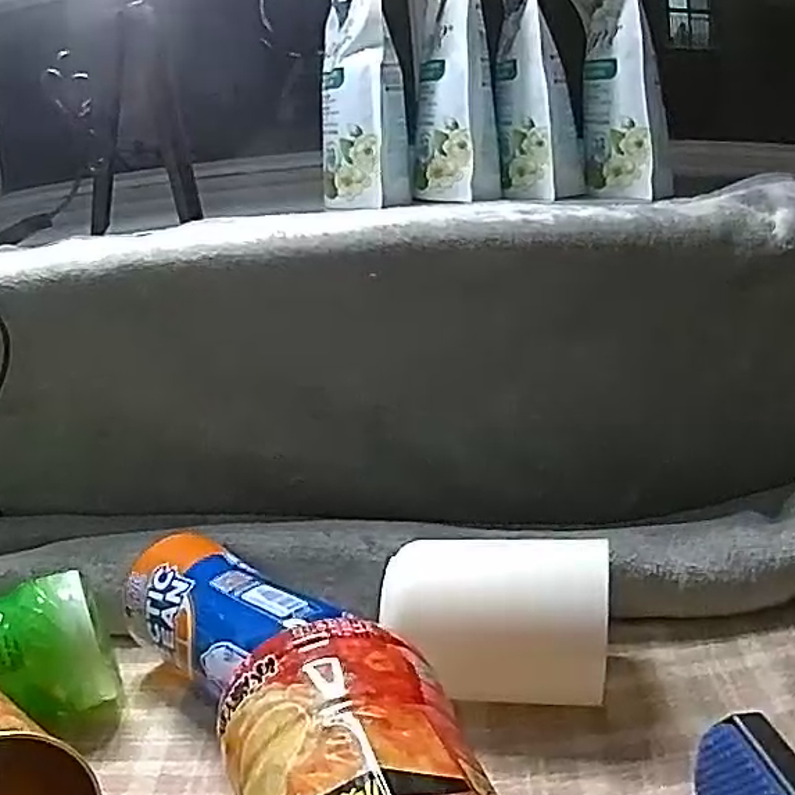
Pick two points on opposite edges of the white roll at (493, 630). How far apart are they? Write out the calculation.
Actual size ≈ 7.1 cm
Edge pixels: (493, 540), (493, 701)
Size in pixels = 701 - 540 = 161 px
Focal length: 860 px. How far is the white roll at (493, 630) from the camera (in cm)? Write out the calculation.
Depth = focal length * actual size / size in pixels = 860 * 7.1 / 161 = 37.9 cm
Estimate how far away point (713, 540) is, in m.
0.413
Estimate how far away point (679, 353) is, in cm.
43.5
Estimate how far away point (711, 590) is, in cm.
40.3
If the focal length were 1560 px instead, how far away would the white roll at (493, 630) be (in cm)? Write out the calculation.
Depth = focal length * actual size / size in pixels = 1560 * 7.1 / 161 = 68.8 cm
